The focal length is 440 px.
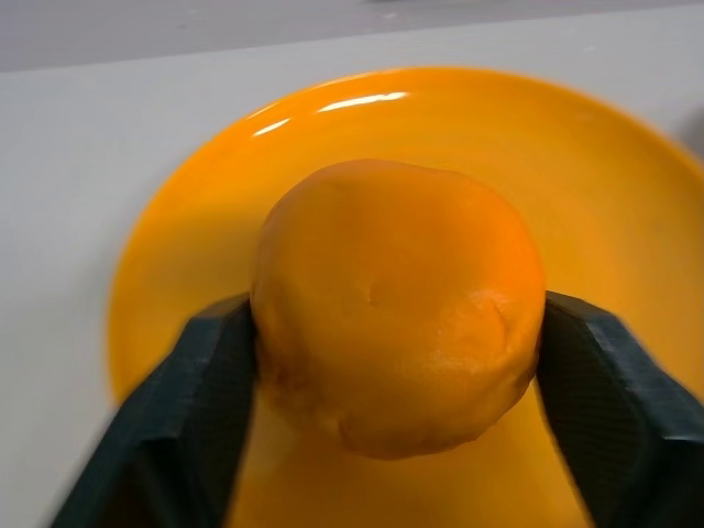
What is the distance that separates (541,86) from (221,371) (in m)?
0.176

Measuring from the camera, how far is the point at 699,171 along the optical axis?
144 millimetres

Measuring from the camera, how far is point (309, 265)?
0.080 metres

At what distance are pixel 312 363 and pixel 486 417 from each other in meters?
0.034

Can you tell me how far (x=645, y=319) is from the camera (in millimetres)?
128

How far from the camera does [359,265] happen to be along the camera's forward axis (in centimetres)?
7.9

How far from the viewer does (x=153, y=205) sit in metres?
0.166

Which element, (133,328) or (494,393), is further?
(133,328)

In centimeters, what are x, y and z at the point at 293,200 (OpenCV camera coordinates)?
(-1.2, -1.4, 9.1)

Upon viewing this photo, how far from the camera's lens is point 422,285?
77 millimetres

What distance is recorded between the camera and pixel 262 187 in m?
0.184

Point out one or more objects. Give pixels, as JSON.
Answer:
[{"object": "yellow plate", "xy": [649, 221]}]

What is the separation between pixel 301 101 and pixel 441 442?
0.535 ft

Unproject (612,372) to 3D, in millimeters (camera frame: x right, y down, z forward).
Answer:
(40, 16, 66)

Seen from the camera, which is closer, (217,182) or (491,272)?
(491,272)

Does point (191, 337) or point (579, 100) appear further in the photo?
point (579, 100)

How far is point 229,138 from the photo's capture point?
18.7 centimetres

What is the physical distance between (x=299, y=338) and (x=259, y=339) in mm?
17
